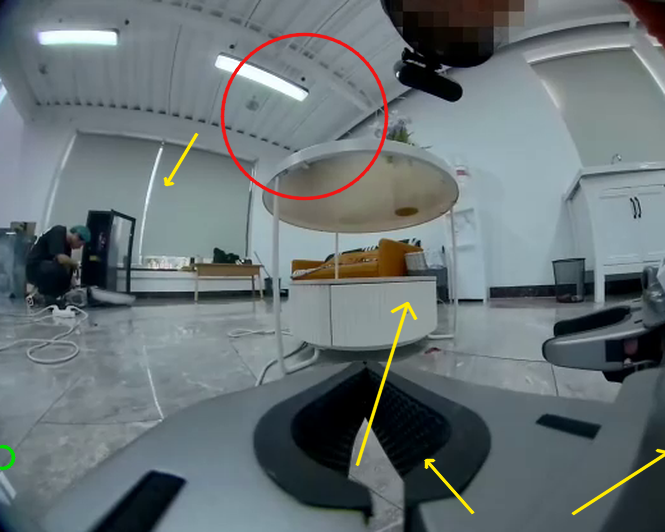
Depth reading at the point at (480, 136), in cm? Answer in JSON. {"result_cm": 136}
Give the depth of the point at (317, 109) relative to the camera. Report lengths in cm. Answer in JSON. {"result_cm": 255}
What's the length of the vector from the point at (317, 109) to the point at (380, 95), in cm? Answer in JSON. {"result_cm": 98}
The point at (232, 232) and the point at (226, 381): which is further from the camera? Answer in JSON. {"result": "point at (232, 232)"}
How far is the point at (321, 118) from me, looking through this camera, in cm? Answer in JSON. {"result_cm": 276}
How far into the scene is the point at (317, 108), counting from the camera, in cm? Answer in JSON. {"result_cm": 253}
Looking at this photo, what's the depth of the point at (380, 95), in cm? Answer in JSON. {"result_cm": 215}
